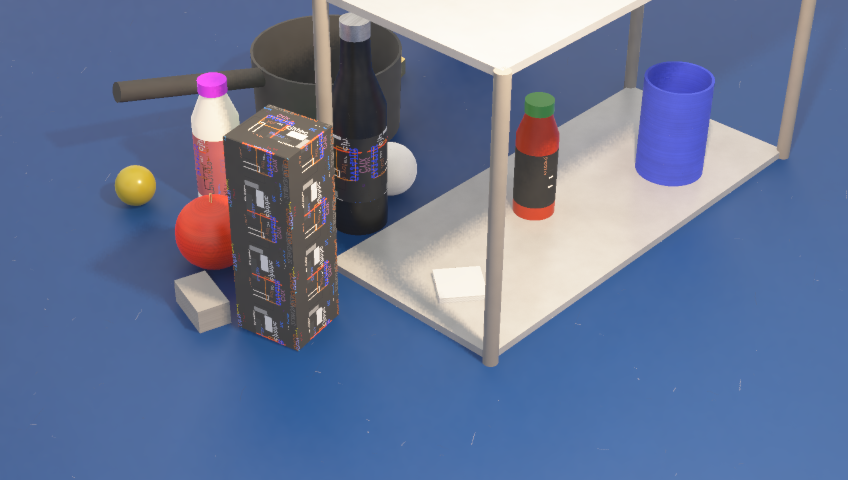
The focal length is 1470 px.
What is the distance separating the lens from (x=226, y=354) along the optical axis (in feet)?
4.427

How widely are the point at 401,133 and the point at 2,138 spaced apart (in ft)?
1.483

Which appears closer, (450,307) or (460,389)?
(460,389)

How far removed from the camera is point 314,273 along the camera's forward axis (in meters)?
1.333

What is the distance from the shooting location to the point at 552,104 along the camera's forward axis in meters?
1.453

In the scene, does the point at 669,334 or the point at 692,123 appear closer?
the point at 669,334

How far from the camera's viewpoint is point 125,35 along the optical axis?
1869 mm

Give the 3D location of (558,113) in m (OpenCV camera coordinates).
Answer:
(0.157, -0.148, 1.715)

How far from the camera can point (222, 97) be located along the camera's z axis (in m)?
1.482

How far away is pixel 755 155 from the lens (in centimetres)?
162.6

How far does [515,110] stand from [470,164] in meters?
0.132

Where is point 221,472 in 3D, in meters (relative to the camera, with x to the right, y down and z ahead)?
(-0.169, 0.194, 1.223)

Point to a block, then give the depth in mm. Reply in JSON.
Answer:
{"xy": [202, 301], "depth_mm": 1374}

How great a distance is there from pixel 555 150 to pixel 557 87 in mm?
303

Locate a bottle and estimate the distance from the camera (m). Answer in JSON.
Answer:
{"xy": [210, 132], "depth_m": 1.487}

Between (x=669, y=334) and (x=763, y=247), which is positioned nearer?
(x=669, y=334)

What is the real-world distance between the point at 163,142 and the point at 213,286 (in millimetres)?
319

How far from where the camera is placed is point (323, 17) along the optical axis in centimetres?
129.6

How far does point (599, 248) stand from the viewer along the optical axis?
147.8cm
